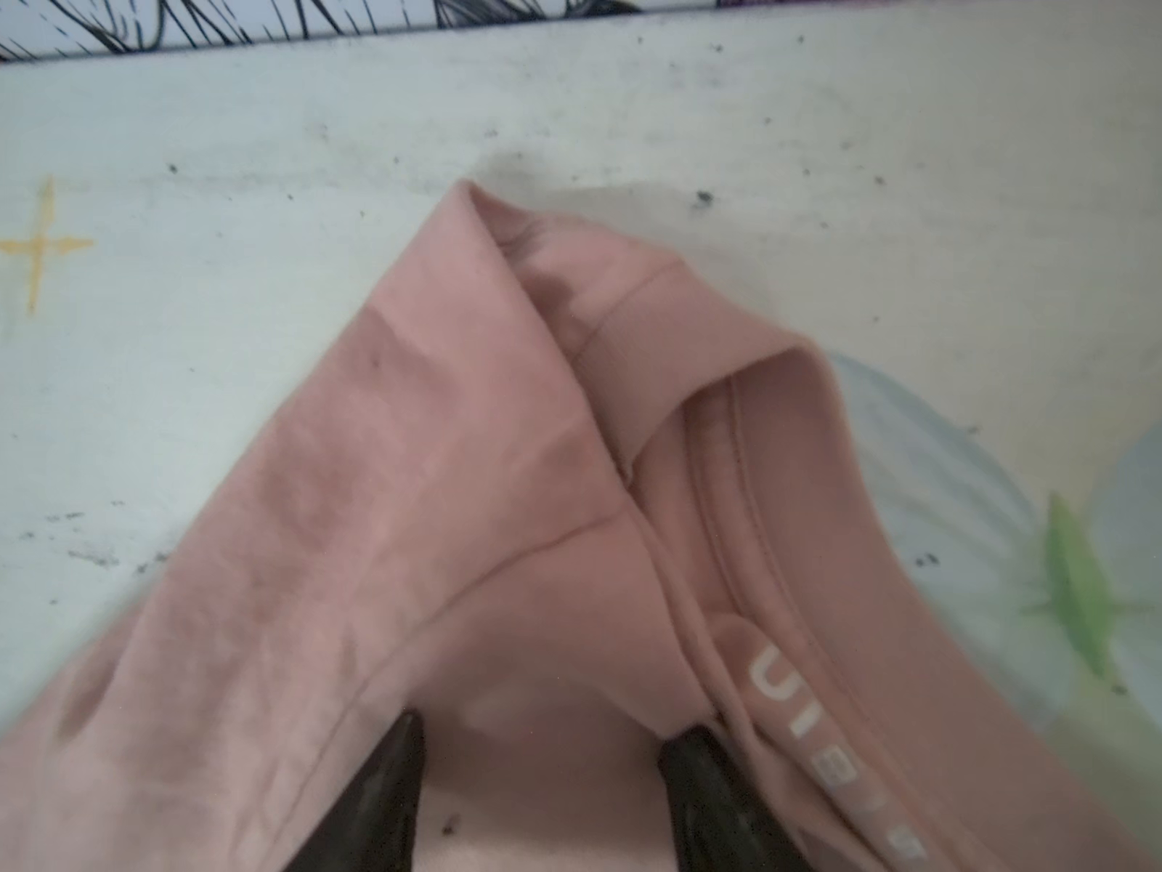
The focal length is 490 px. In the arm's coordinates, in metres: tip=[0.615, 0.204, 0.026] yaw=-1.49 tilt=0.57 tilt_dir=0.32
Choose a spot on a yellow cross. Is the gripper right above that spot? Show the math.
Yellow cross: pixel (32, 246)
Where the gripper would land: (545, 722)
Error right in the picture ≈ -0.141 m
Error up in the picture ≈ 0.110 m
Picture right, in the arm's axes = (cos(yaw), sin(yaw)) = (cos(-1.49), sin(-1.49)) = (0.081, -0.997)
Picture up, in the arm's axes = (-sin(yaw), cos(yaw)) = (0.997, 0.081)
Move = error right · picture right + error up · picture up = -0.141 · (0.081, -0.997) + 0.110 · (0.997, 0.081) = (0.098, 0.149) m
New position = tip + move = (0.615, 0.204) + (0.098, 0.149) = (0.713, 0.353) m
Length of the move = √(0.098² + 0.149²) = 0.178 m
Lined up (within 0.02 m)? 0.178 ≥ 0.02, so no
